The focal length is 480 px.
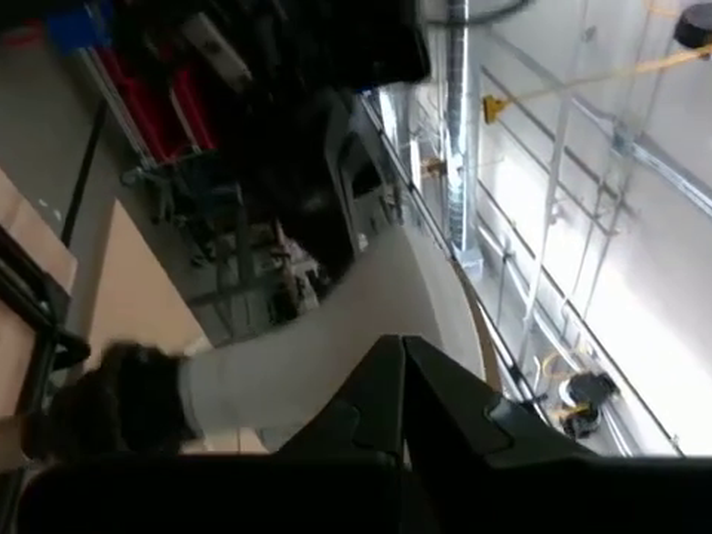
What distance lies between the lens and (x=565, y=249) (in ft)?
12.38

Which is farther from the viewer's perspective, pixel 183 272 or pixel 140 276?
pixel 183 272

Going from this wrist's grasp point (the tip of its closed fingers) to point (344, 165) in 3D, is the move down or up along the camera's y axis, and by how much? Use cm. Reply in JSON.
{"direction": "up", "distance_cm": 6.6}

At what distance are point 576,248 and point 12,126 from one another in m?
3.61

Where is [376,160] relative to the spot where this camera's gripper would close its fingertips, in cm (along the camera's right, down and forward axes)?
(0.0, -7.2, 13.1)

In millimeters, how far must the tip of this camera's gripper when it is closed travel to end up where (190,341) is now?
1183

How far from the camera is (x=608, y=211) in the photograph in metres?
3.16

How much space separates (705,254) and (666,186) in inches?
16.58

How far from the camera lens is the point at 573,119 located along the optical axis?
3.24 metres

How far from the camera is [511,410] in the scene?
0.225 feet

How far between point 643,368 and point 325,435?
388.1 cm

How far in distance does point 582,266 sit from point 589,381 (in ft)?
3.05

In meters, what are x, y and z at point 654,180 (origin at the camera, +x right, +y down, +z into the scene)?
(1.706, -0.495, 2.715)

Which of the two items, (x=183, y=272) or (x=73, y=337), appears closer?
(x=73, y=337)

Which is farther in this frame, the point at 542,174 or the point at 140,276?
the point at 542,174

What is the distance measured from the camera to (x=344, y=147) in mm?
222

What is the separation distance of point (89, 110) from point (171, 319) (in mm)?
2508

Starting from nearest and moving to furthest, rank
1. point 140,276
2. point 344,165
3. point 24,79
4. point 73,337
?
point 344,165 < point 73,337 < point 140,276 < point 24,79

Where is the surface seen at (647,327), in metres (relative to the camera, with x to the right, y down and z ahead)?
(1.932, 0.398, 3.149)

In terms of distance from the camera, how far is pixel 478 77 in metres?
4.07

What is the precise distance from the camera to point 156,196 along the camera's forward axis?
11.402 ft

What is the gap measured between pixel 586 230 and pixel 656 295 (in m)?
0.69

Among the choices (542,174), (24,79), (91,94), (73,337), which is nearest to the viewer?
(73,337)

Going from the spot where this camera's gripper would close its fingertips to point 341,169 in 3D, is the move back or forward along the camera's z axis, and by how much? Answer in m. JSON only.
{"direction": "forward", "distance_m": 0.112}

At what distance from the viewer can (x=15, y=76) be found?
2273mm

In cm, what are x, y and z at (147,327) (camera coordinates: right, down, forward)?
(-42.5, 12.3, 96.9)

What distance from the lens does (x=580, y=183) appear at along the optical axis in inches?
132.41
